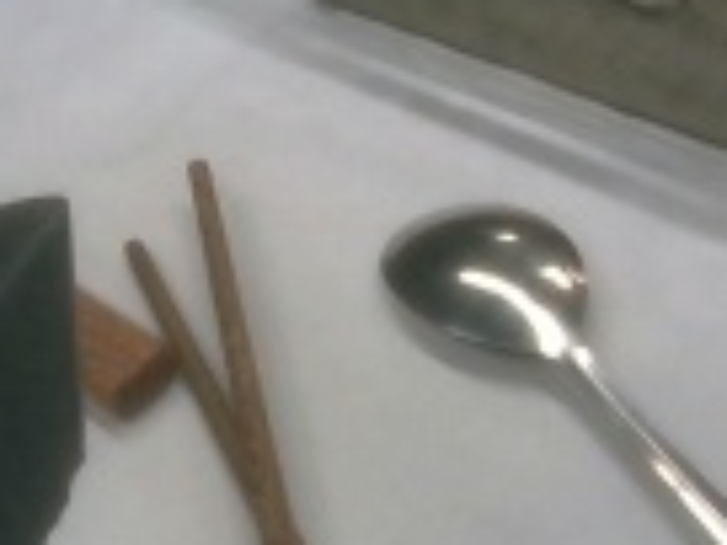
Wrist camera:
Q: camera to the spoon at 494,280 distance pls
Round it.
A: roughly 24 cm
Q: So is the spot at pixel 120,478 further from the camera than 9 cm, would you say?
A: yes
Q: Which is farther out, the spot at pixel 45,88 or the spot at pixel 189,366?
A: the spot at pixel 45,88
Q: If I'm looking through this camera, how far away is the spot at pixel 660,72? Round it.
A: roughly 25 cm
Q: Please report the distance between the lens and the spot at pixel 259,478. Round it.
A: roughly 21 cm
